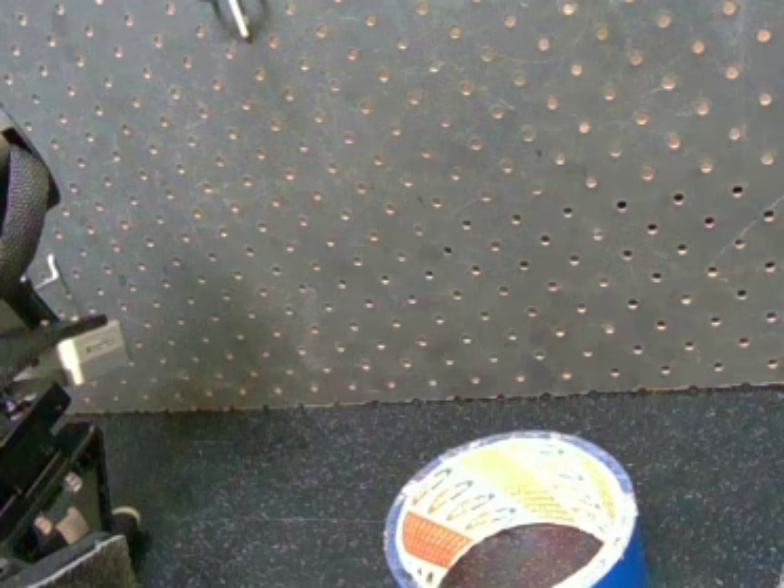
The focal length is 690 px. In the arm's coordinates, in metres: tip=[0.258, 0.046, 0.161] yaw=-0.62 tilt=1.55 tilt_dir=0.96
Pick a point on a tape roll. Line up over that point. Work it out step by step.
Tape roll: at (515, 563)
Going straight down, the gripper lands: below the picture
Gap right in the picture ≈ -0.014 m
Gap up in the picture ≈ 0.133 m
Picture right, in the arm's axes = (cos(yaw), sin(yaw)) = (cos(-0.62), sin(-0.62)) = (0.814, -0.581)
Picture up, in the arm's axes = (-sin(yaw), cos(yaw)) = (0.581, 0.814)
Move = gap right × picture right + gap up × picture up = -0.014 × (0.814, -0.581) + 0.133 × (0.581, 0.814) = (0.066, 0.116) m
Goal = tip + move = (0.258, 0.046) + (0.066, 0.116) = (0.324, 0.162) m
Length of the move = √(0.066² + 0.116²) = 0.133 m
Already lined up (within 0.02 m)? 0.133 ≥ 0.02, so no
